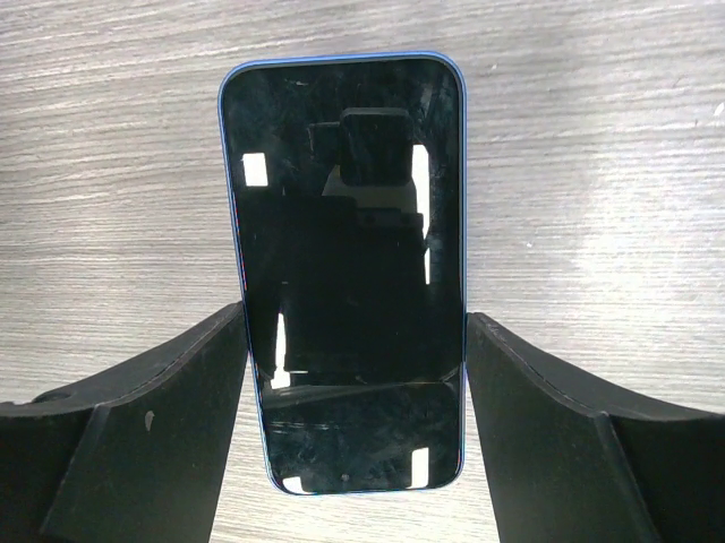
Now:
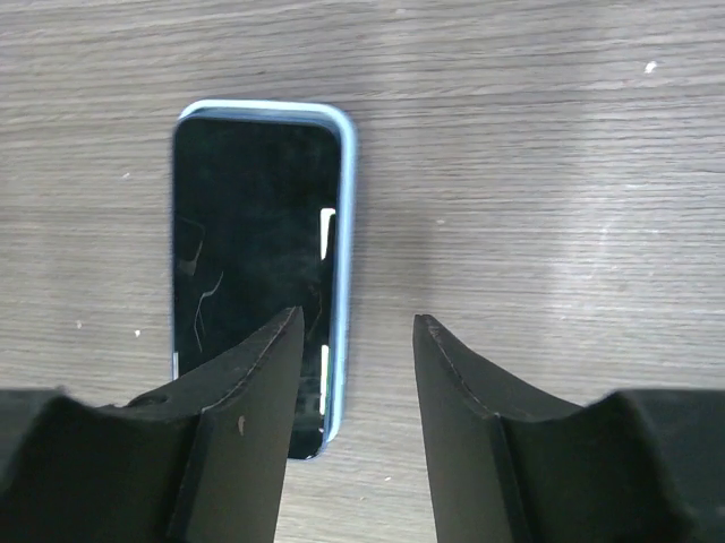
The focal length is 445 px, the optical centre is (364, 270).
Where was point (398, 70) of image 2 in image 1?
[491, 117]
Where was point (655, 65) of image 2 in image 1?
[723, 107]
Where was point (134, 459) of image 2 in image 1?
on the gripper
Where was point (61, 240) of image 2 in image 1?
[184, 268]
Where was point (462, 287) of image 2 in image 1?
[548, 301]
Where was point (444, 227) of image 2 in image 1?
[532, 250]
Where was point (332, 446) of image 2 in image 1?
hidden
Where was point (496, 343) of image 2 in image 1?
[578, 347]
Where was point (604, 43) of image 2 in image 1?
[677, 90]
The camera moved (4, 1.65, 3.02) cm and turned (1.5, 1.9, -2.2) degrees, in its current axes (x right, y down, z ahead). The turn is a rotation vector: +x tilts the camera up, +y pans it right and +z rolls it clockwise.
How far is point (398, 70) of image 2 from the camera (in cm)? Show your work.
Match in image 1: (491, 117)
Lens distortion: small
With the camera's turn undone = (491, 117) rotated by (-1.5, -1.9, 2.2) degrees = (480, 136)
Parallax in x = 480 - 398 = 82 px
Pixels from centre = 480 - 364 = 116 px
Depth = (focal length · move right - pixels from centre · move ahead) / parallax = (445 · 4 - 116 · 3.02) / 82 = (1780 - 350.32) / 82 = 1429.68 / 82 = 17.4 cm
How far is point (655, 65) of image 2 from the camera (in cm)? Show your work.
Match in image 1: (723, 107)
Lens distortion: small
With the camera's turn undone = (723, 107) rotated by (-1.5, -1.9, 2.2) degrees = (702, 137)
Parallax in y = 137 - 65 = 72 px
Pixels from centre = 137 - 270 = -133 px
Depth = (focal length · move down - pixels from centre · move ahead) / parallax = (445 · 1.65 - (-133) · 3.02) / 72 = (734.25 - (-401.66)) / 72 = 1135.91 / 72 = 15.8 cm
